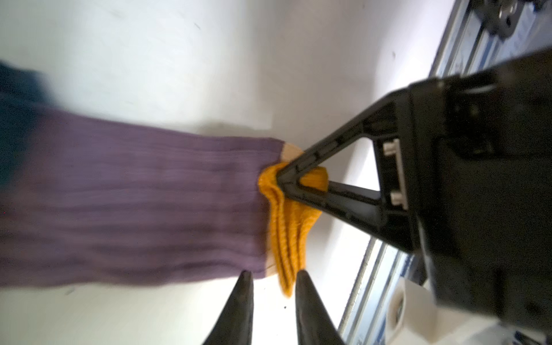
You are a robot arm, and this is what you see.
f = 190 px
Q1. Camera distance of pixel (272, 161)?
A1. Its depth is about 12.6 cm.

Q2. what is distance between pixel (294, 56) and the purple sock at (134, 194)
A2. Looks like 12.0 cm.

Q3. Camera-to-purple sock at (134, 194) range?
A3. 10.3 cm or so.

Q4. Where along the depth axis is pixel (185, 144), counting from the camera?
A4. Maybe 10.7 cm.

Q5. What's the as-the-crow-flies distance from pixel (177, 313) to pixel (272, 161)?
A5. Somewhere around 11.4 cm.

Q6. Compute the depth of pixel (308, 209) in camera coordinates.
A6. Maybe 13.2 cm.

